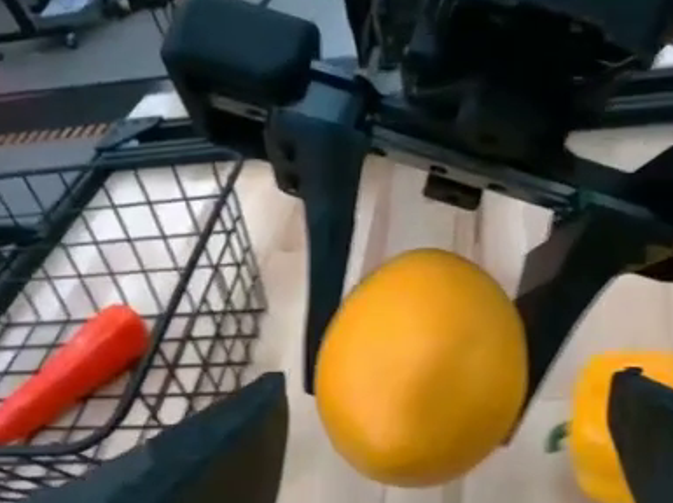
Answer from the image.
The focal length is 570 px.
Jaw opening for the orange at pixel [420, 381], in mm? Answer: 61
